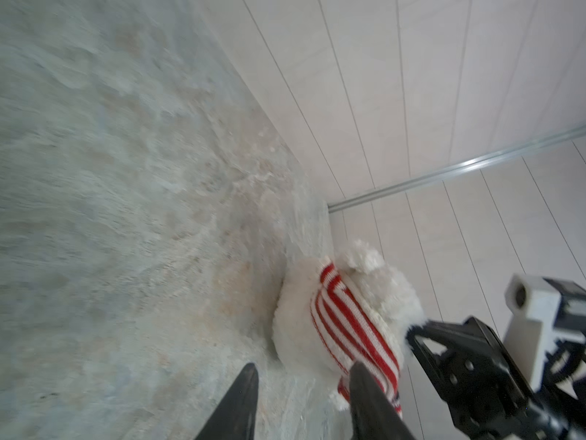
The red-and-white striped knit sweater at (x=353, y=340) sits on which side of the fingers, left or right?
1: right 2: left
1
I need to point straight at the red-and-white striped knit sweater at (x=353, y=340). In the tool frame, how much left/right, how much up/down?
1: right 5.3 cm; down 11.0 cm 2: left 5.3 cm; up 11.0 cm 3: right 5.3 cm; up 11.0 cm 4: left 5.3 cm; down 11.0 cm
1
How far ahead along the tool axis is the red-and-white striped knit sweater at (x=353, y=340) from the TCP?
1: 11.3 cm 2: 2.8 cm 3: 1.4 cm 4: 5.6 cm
1
